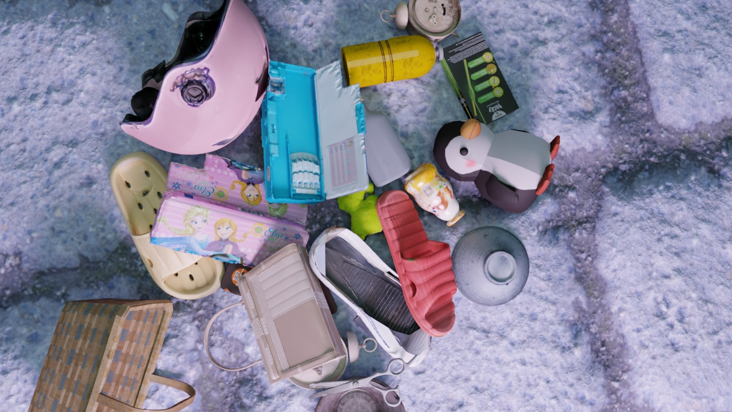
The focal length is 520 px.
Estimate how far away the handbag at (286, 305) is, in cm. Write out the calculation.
Edge pixels: (273, 254), (314, 368)
Real size ≈ 18.1 cm
Size in pixels = √((314 − 273)² + (368 − 254)²) = 121 px
Distance from the camera = focal length × real size / size in pixels = 520 × 18.1 / 121 = 77.8 cm
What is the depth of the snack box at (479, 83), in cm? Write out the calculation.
Edge pixels: (457, 41), (497, 119)
Real size ≈ 15.1 cm
Size in pixels = √((497 − 457)² + (119 − 41)²) = 88 px
Distance from the camera = focal length × real size / size in pixels = 520 × 15.1 / 88 = 89.2 cm
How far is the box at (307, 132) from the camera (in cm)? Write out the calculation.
Edge pixels: (311, 68), (311, 203)
Real size ≈ 21.5 cm
Size in pixels = 203 − 68 = 135 px
Distance from the camera = focal length × real size / size in pixels = 520 × 21.5 / 135 = 82.8 cm
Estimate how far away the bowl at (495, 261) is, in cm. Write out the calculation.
Edge pixels: (490, 226), (490, 306)
Real size ≈ 13.2 cm
Size in pixels = 306 − 226 = 80 px
Distance from the camera = focal length × real size / size in pixels = 520 × 13.2 / 80 = 85.8 cm
